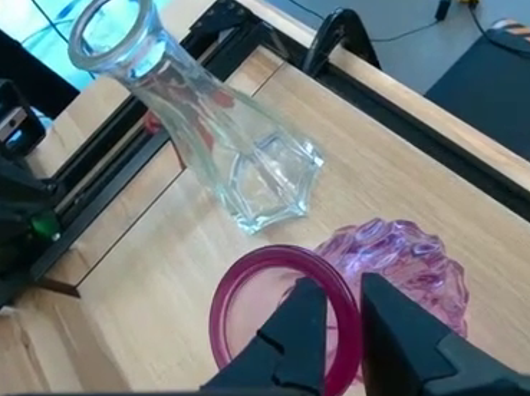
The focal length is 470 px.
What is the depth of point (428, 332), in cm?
7.5
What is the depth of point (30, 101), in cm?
81.0
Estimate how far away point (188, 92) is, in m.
0.190
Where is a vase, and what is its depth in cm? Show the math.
Location: (253, 159)
Edge pixels: (91, 3), (305, 213)
Apparent span = √((305 - 91)² + (213 - 3)²) = 300 px
Actual span ≈ 13.6 cm
Depth = focal length · actual span / apparent span = 470 · 13.6 / 300 = 21.3 cm
